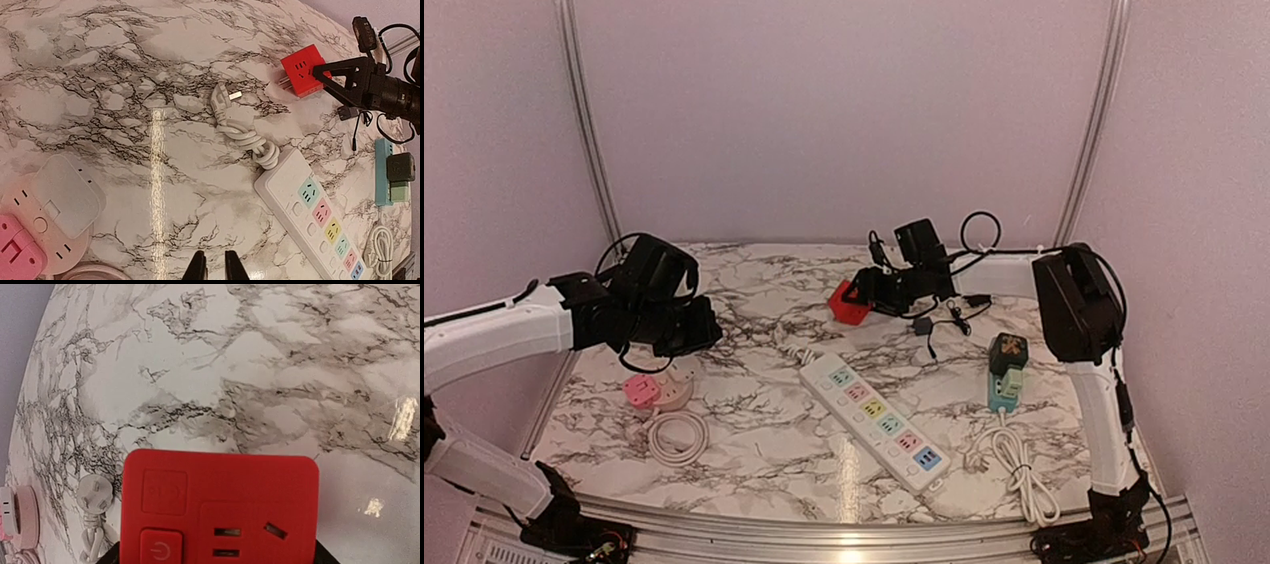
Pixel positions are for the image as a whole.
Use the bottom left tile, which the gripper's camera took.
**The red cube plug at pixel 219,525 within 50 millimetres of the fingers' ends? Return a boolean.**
True

